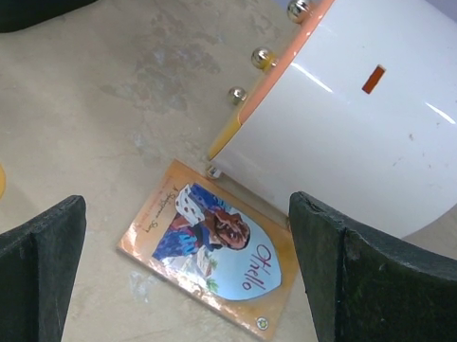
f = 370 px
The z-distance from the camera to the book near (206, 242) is 43.4 cm.
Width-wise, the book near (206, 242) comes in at 12.7 cm.
